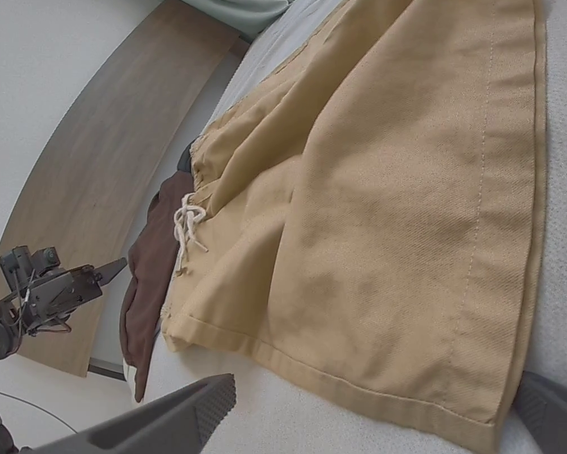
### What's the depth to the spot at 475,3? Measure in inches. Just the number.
3.8

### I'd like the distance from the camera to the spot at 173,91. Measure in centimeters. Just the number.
111.4

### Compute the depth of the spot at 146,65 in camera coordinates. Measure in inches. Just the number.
42.3

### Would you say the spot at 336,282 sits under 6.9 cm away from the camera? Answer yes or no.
no

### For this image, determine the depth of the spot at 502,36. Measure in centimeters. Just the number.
8.8

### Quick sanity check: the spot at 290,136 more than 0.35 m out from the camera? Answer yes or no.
no

